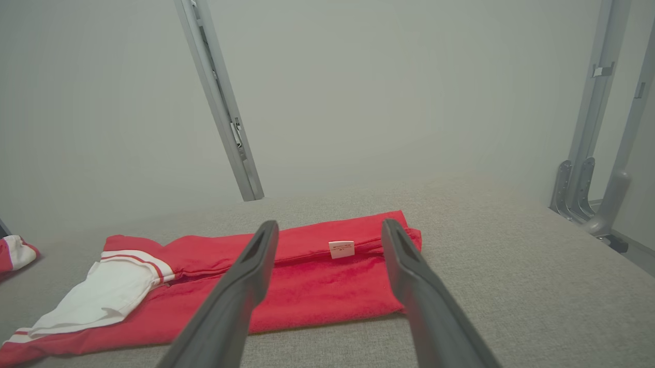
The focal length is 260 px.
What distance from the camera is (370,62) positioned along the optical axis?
2.251ft

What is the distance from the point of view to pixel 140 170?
2.625 ft

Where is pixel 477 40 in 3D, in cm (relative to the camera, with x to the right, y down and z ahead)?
(37.5, -35.9, 65.6)

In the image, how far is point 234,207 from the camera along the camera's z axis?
48.6 centimetres

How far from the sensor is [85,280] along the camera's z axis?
30.1 cm

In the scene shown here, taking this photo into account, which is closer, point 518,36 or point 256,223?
point 256,223

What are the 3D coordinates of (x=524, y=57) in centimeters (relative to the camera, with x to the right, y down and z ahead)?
(50.5, -32.5, 66.4)

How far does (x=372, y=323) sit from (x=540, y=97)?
2.658ft

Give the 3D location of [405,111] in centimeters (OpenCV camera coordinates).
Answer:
(21.6, -20.0, 72.7)

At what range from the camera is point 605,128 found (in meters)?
0.702

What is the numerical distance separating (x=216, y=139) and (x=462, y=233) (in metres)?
0.696

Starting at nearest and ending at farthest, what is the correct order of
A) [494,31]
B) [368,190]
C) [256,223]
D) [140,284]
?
[140,284] < [256,223] < [368,190] < [494,31]

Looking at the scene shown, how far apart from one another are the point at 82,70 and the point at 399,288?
0.989 metres

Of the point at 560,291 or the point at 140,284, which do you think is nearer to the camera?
the point at 560,291

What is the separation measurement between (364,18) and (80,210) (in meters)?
1.092

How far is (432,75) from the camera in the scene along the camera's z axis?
2.266ft

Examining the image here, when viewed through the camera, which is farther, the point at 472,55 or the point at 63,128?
the point at 63,128

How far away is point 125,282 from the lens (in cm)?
27.3

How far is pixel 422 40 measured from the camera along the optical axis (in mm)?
662

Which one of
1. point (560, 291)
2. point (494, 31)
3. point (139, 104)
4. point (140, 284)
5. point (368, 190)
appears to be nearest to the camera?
point (560, 291)

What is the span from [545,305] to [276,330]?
22.8 cm

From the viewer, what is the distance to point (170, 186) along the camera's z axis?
0.820 metres

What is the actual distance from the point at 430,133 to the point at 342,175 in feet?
0.930
